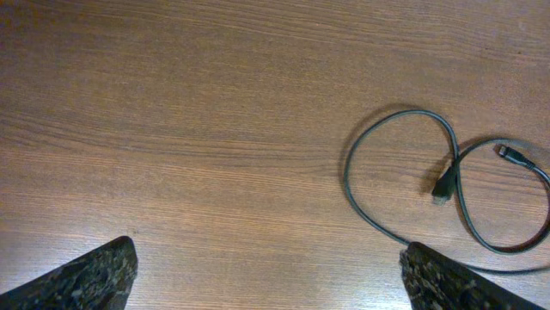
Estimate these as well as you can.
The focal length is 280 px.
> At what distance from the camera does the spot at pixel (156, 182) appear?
It's about 33.9 cm away.
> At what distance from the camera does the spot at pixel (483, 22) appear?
It's about 37.1 cm away.
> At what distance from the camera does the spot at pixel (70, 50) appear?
It's about 34.2 cm away.
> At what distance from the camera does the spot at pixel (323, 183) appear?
It's about 34.9 cm away.
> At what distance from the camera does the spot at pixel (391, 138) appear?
It's about 35.6 cm away.
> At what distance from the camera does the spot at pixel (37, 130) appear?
It's about 33.5 cm away.
